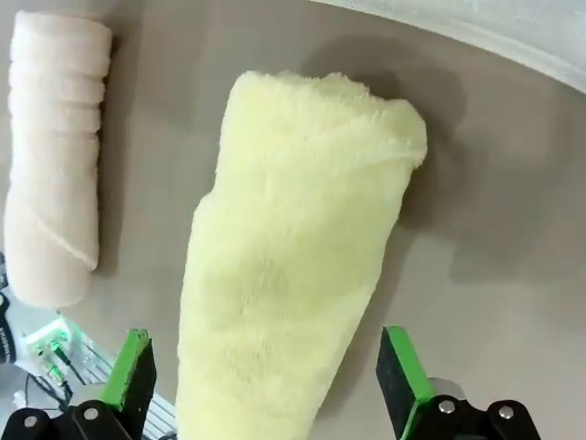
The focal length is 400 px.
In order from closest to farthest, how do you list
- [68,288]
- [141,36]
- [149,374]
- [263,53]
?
[149,374] → [263,53] → [141,36] → [68,288]

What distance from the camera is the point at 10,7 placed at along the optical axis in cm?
31.1

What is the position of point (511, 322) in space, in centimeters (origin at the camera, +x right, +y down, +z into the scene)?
(10.7, 4.9, 17.2)

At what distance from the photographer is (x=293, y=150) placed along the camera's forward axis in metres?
0.129

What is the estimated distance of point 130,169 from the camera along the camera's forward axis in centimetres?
26.4

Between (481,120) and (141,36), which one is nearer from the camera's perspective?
(481,120)

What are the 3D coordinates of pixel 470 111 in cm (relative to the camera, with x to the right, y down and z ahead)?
(7.8, -4.8, 16.3)

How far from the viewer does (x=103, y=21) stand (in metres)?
0.249

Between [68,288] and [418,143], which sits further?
[68,288]

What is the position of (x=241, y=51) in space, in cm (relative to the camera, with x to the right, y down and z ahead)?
(-2.7, -9.2, 20.7)

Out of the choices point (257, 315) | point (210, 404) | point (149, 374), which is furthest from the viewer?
point (210, 404)

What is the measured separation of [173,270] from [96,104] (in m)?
0.128

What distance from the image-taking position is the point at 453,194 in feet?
0.571

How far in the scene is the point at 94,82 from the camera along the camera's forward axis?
0.236 meters

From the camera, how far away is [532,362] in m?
0.170

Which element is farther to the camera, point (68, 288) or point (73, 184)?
point (68, 288)

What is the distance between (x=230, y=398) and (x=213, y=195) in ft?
0.295

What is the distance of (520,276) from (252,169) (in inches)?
5.17

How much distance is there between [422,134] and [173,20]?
0.560 ft

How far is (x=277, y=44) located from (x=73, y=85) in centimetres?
13.2

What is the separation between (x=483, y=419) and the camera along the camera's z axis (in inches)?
3.52

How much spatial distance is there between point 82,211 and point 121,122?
0.223ft

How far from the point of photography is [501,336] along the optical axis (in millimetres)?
176
